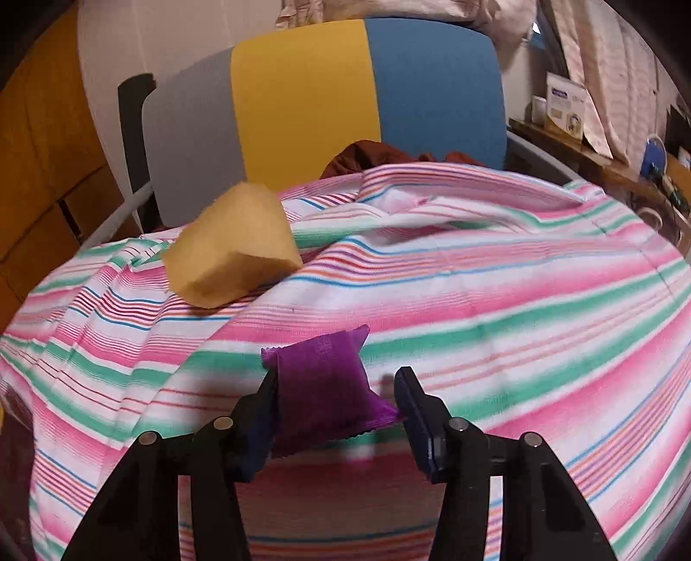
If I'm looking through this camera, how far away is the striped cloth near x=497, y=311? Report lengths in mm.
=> 153 mm
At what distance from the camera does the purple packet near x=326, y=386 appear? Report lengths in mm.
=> 99 mm
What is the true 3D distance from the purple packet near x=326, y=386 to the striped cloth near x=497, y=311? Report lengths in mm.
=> 125 mm
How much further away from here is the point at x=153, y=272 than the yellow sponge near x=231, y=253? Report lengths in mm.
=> 85 mm
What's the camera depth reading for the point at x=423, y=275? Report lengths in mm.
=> 183 mm
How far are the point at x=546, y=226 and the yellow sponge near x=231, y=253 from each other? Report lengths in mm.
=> 369 mm
